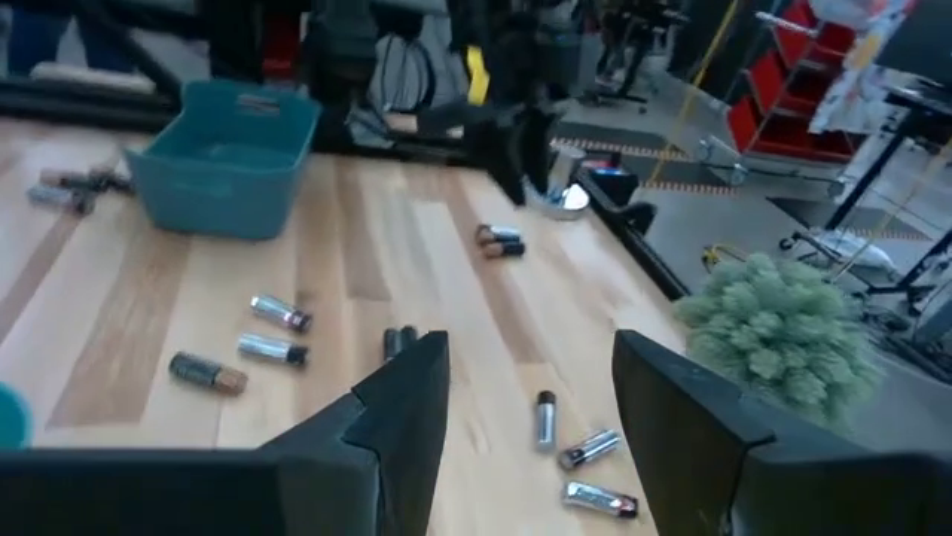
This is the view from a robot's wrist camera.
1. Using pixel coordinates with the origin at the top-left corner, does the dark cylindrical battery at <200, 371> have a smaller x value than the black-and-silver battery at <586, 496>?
yes
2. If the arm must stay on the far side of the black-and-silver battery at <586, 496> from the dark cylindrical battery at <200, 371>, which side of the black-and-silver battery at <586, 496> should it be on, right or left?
right
